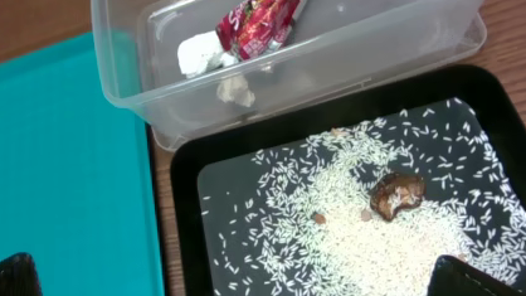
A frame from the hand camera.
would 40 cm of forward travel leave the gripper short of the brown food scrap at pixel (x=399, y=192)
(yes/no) No.
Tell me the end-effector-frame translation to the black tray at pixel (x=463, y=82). Right: 18.9 cm, down: 3.4 cm and forward: 24.8 cm.
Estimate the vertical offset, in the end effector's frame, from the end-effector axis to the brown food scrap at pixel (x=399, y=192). Down: 10.5 cm.
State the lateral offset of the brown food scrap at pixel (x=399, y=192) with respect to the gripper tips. Right: 12.8 cm.
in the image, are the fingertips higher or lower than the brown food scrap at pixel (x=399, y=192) Lower.
